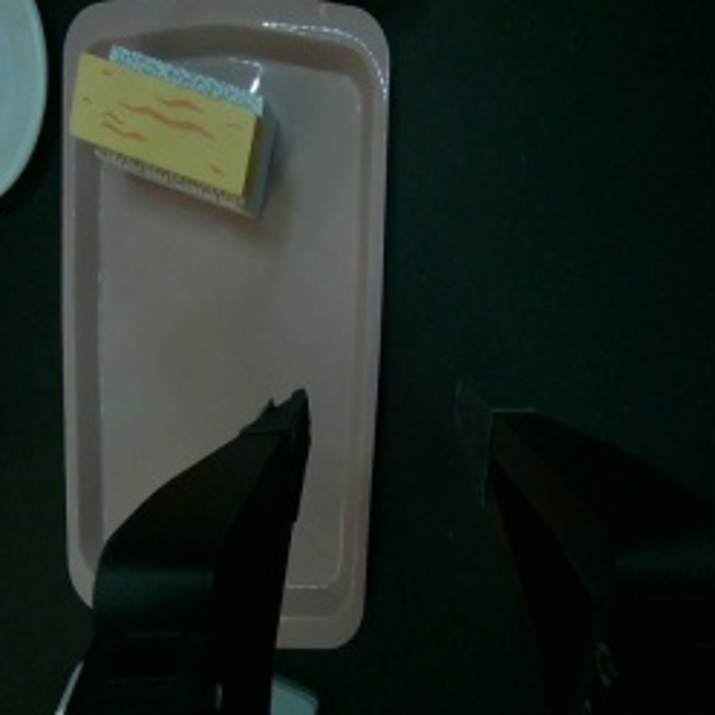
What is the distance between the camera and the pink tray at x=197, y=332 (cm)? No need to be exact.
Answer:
Its depth is about 23 centimetres.
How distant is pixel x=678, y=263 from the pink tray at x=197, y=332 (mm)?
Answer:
Around 244 millimetres, point to point.
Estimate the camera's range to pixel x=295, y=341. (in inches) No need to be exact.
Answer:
Approximately 9 inches.
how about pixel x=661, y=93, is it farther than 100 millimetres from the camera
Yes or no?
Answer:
Yes.
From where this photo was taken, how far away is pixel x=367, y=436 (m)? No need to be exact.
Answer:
Somewhere near 0.24 metres.
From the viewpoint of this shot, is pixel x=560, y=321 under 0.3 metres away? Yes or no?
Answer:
Yes.
